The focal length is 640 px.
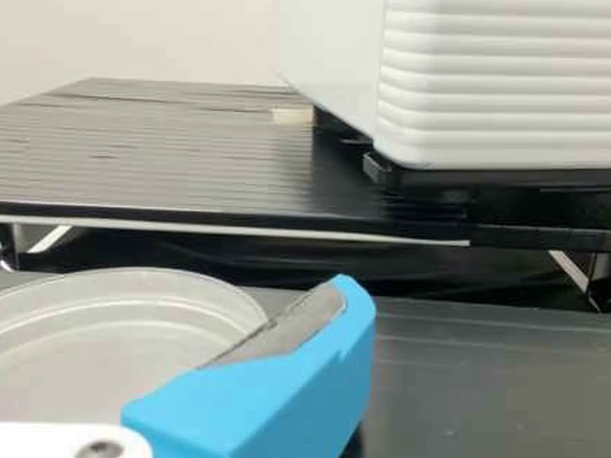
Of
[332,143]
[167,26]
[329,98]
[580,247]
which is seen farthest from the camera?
[167,26]

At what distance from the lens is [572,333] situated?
0.21m

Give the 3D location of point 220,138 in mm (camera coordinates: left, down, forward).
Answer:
(68, -73, 513)

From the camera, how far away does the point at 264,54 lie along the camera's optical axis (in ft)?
2.93

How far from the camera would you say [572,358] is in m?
0.20

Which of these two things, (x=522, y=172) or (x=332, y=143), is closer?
(x=522, y=172)

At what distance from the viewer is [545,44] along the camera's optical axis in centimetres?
24.7

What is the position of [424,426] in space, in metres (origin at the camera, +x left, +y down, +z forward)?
(-0.031, 0.051, 0.165)

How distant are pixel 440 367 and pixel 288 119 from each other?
0.43 metres

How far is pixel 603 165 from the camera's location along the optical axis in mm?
268

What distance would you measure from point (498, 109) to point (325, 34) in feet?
0.54

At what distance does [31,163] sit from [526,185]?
0.998ft

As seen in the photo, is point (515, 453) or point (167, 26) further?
point (167, 26)

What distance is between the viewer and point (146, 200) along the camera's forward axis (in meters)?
0.34

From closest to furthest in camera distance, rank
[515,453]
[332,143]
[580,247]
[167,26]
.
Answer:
[515,453] → [580,247] → [332,143] → [167,26]

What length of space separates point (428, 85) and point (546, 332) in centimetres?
10.1

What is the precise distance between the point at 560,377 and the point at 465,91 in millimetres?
116

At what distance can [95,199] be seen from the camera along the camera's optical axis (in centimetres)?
34.5

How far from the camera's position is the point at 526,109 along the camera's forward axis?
0.26m

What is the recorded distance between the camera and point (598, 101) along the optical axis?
0.26 metres

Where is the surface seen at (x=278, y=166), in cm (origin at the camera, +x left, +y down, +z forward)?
(1.8, -4.2, 42.7)

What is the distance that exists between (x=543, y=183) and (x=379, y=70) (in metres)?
0.09

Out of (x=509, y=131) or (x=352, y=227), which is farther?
(x=352, y=227)
